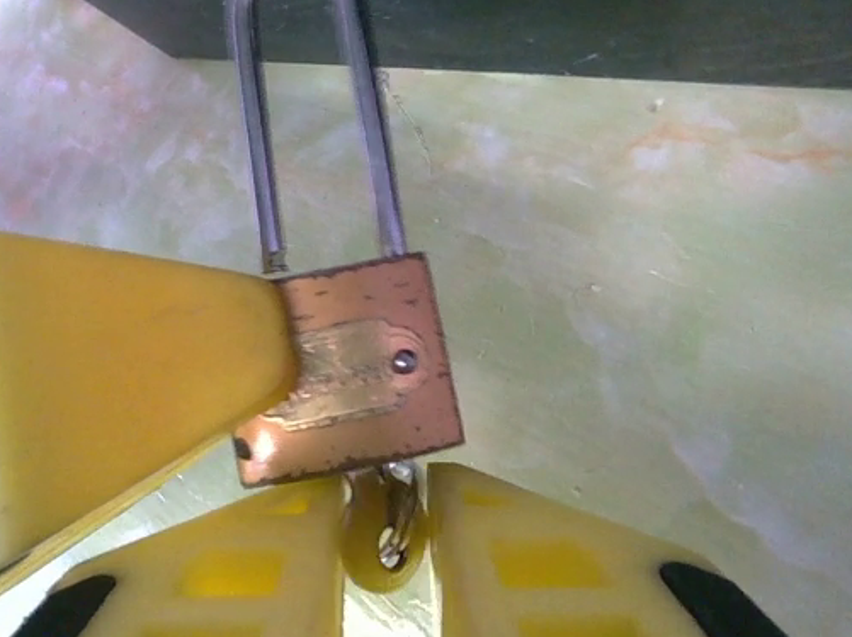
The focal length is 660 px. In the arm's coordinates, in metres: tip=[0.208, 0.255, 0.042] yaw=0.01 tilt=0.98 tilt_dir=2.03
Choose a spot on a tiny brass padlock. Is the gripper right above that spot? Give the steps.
Tiny brass padlock: pixel (371, 403)
Spot straight below the gripper: (386, 497)
Error right in the image ≈ 0.007 m (measured in the arm's xy plane; from this camera angle, the point appears left of the landing spot)
Error up in the image ≈ 0.011 m
Image right, in the arm's axes = (cos(yaw), sin(yaw)) = (cos(0.01), sin(0.01)) = (1.000, 0.010)
Image up, in the arm's axes = (-sin(yaw), cos(yaw)) = (-0.010, 1.000)
Move = error right × image right + error up × image up = 0.007 × (1.000, 0.010) + 0.011 × (-0.010, 1.000) = (0.007, 0.011) m
Target = tip + move = (0.208, 0.255) + (0.007, 0.011) = (0.215, 0.266) m
Length of the move = √(0.007² + 0.011²) = 0.013 m
Lined up (within 0.02 m)? 0.013 < 0.02, so yes
